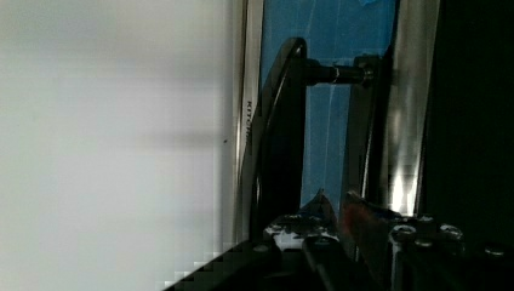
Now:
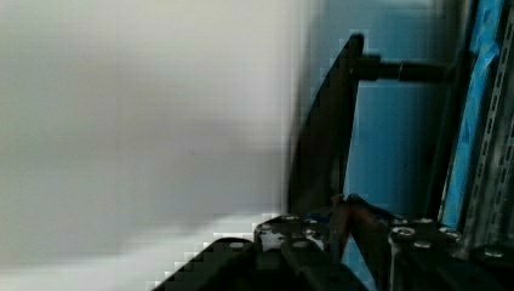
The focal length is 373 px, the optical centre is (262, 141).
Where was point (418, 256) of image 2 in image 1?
on the gripper
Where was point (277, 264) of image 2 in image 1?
on the gripper
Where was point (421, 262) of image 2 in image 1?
on the gripper
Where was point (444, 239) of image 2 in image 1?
on the gripper
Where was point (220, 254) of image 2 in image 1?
on the gripper
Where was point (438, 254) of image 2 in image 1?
on the gripper
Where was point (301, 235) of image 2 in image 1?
on the gripper
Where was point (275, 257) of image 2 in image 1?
on the gripper
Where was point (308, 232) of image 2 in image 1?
on the gripper
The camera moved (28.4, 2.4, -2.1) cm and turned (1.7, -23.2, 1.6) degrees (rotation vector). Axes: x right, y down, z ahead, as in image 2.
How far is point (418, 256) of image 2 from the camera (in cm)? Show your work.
In image 1: it moves with the camera, so can't triangulate
Depth by eye ≈ 10.9 cm
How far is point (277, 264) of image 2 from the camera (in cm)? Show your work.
In image 1: it moves with the camera, so can't triangulate
Depth by eye ≈ 10.8 cm
